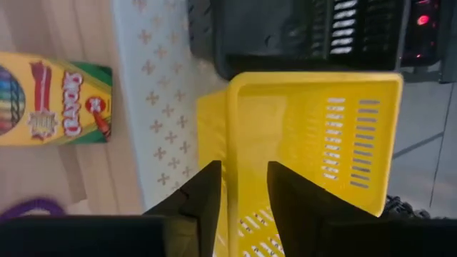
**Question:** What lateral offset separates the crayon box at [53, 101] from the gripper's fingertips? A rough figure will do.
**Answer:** Left 6in

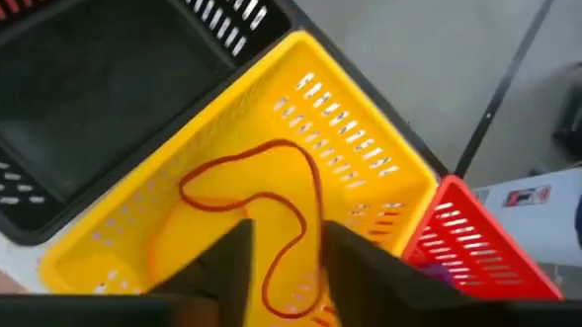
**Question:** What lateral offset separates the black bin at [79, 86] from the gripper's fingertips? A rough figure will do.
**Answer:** Left 4in

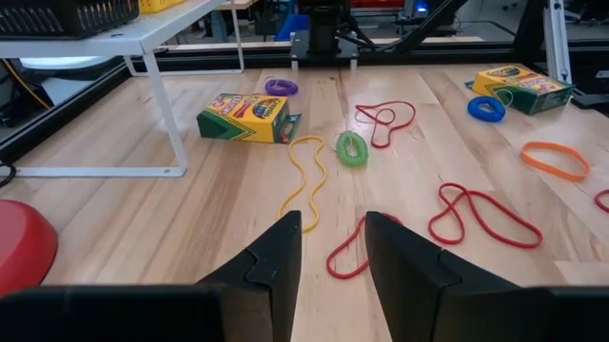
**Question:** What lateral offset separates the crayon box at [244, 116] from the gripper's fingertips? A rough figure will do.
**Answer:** Left 3in

